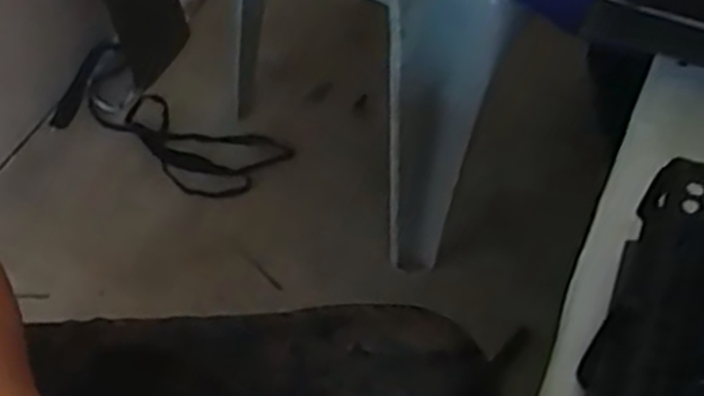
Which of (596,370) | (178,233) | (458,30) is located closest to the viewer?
(596,370)

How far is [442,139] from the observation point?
941mm

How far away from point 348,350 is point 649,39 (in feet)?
0.991

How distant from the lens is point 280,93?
1.328 m

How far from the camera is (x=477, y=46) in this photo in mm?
857

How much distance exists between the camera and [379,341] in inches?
17.13

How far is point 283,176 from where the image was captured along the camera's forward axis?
120.7 cm

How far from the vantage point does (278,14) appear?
1.507 meters

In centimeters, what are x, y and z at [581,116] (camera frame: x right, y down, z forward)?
(28.6, -10.3, 112.6)

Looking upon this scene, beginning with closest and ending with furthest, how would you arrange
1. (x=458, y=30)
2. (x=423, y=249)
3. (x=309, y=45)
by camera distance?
(x=458, y=30), (x=423, y=249), (x=309, y=45)

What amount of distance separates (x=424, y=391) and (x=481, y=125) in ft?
2.593

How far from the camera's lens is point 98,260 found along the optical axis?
1.108 metres

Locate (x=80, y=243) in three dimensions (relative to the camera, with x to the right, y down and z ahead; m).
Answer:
(-0.368, 0.063, 1.119)

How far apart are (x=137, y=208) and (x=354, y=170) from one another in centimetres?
30.8

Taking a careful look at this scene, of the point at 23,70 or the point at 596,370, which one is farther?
the point at 23,70

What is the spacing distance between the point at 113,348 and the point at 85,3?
3.156ft

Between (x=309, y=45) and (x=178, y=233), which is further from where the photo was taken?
(x=309, y=45)

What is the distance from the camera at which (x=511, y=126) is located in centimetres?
116.1

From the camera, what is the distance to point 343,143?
1237 millimetres

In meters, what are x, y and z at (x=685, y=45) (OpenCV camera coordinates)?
(0.207, -0.096, 0.568)

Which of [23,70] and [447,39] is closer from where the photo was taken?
[447,39]

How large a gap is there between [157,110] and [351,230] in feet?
1.228

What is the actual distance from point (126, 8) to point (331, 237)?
20.07 inches
